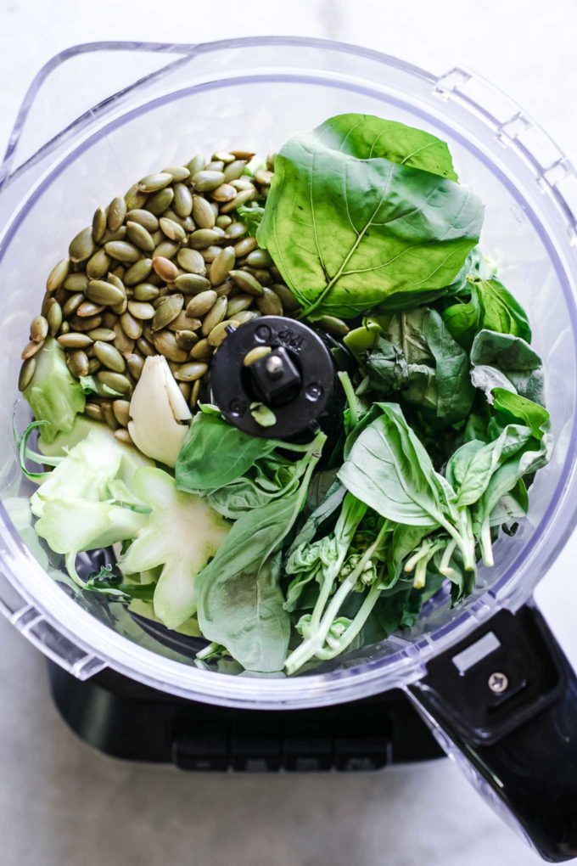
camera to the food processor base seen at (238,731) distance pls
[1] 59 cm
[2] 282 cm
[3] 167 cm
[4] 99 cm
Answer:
[1]
